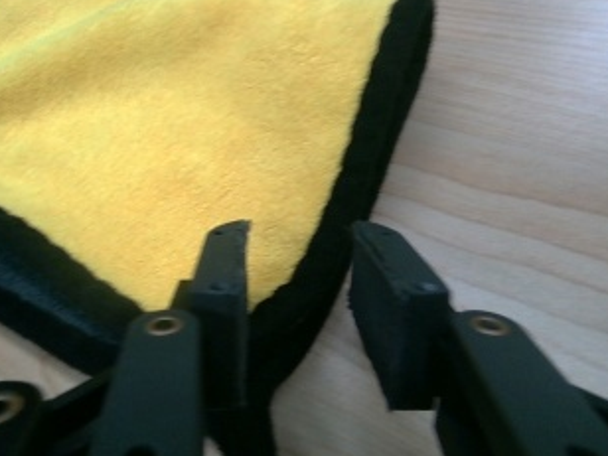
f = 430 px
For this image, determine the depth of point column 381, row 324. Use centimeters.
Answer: 8.0 centimeters.
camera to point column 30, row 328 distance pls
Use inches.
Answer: 4.8 inches.
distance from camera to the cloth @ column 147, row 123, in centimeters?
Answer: 15.4 centimeters.
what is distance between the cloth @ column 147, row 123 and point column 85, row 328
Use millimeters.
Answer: 79 millimeters.
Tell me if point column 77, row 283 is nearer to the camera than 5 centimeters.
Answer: Nope.
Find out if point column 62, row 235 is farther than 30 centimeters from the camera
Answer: Nope.
